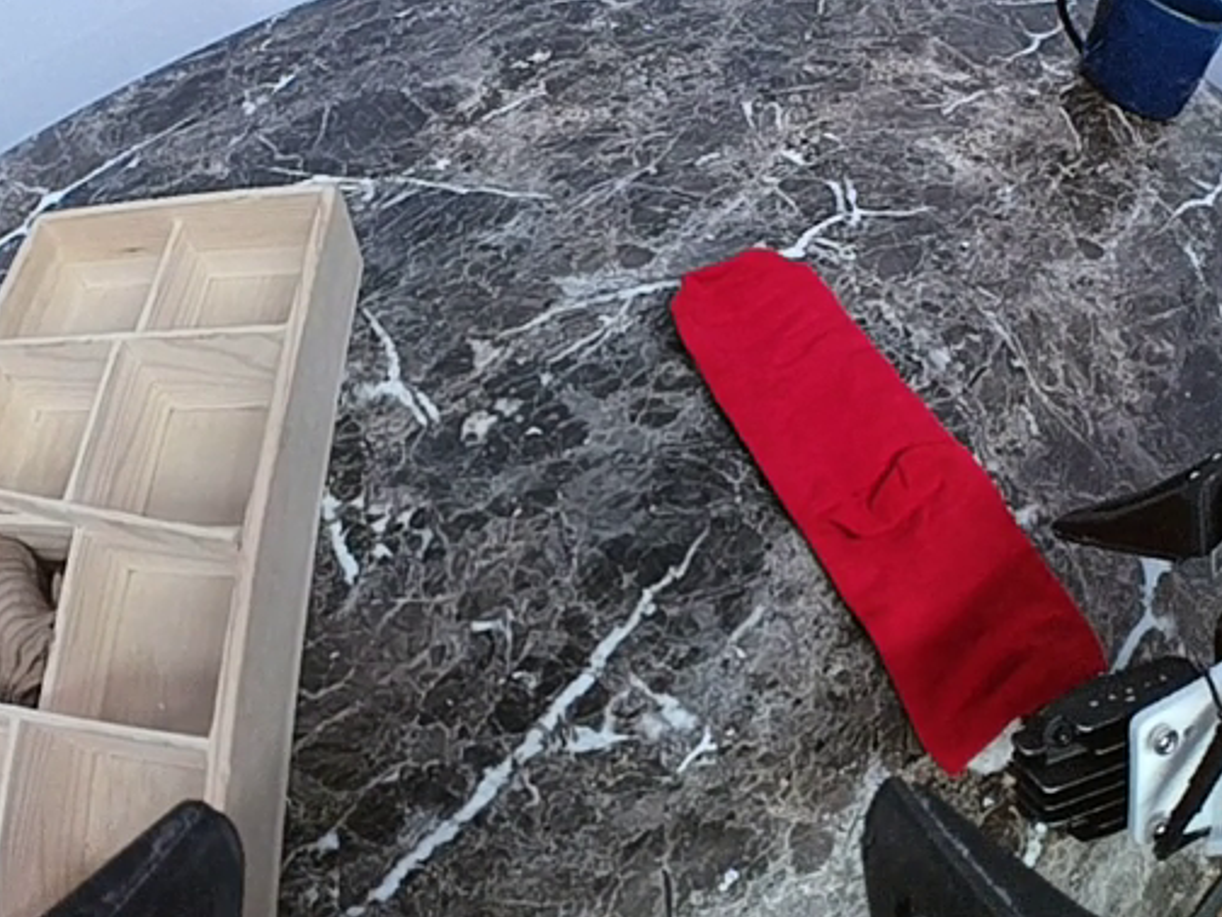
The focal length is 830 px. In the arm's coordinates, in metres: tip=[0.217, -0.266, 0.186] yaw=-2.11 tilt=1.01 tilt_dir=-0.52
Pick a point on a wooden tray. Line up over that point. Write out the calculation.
Wooden tray: at (136, 425)
Where the gripper would land: (565, 880)
Offset right in the image ≈ -0.169 m
Offset up in the image ≈ 0.162 m
Image right, in the arm's axes = (cos(yaw), sin(yaw)) = (cos(-2.11), sin(-2.11)) = (-0.513, -0.858)
Image up, in the arm's axes = (-sin(yaw), cos(yaw)) = (0.858, -0.513)
Move = offset right × image right + offset up × image up = -0.169 × (-0.513, -0.858) + 0.162 × (0.858, -0.513) = (0.226, 0.062) m
New position = tip + move = (0.217, -0.266) + (0.226, 0.062) = (0.443, -0.204) m
Length of the move = √(0.226² + 0.062²) = 0.234 m
Already lined up (within 0.02 m)? 0.234 ≥ 0.02, so no
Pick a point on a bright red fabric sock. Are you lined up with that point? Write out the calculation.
Bright red fabric sock: at (983, 639)
Where the gripper would land: (565, 880)
Offset right in the image ≈ 0.150 m
Offset up in the image ≈ 0.067 m
Image right, in the arm's axes = (cos(yaw), sin(yaw)) = (cos(-2.11), sin(-2.11)) = (-0.513, -0.858)
Image up, in the arm's axes = (-sin(yaw), cos(yaw)) = (0.858, -0.513)
Move = offset right × image right + offset up × image up = 0.150 × (-0.513, -0.858) + 0.067 × (0.858, -0.513) = (-0.019, -0.163) m
New position = tip + move = (0.217, -0.266) + (-0.019, -0.163) = (0.198, -0.429) m
Length of the move = √((-0.019)² + (-0.163)²) = 0.164 m
Lined up (within 0.02 m)? 0.164 ≥ 0.02, so no
